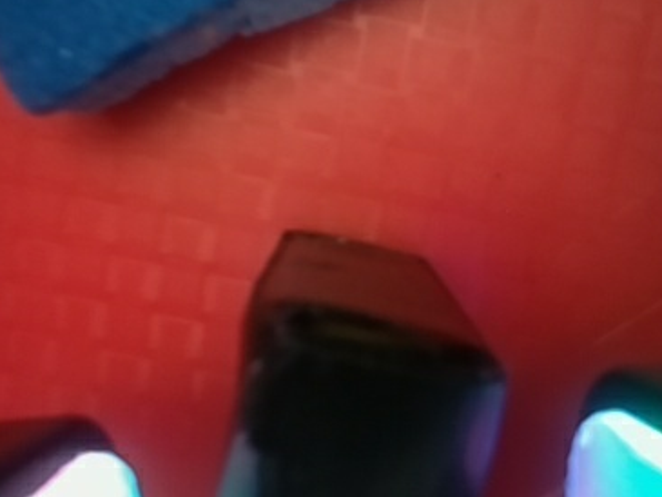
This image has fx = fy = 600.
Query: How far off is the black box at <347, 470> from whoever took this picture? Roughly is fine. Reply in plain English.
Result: Roughly 5 cm from the viewpoint.
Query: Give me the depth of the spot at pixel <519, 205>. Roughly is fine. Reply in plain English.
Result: Somewhere near 9 cm.
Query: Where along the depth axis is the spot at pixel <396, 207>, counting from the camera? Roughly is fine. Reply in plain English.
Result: Roughly 9 cm.
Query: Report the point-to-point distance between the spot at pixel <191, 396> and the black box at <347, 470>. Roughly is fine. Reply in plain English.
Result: It comes to 5 cm.
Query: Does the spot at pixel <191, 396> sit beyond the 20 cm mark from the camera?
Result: nope
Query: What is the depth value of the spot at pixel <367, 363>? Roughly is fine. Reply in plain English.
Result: 5 cm from the camera.
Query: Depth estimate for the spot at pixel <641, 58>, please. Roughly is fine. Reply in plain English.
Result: It's 8 cm away.
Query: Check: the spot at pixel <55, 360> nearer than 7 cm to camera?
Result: nope
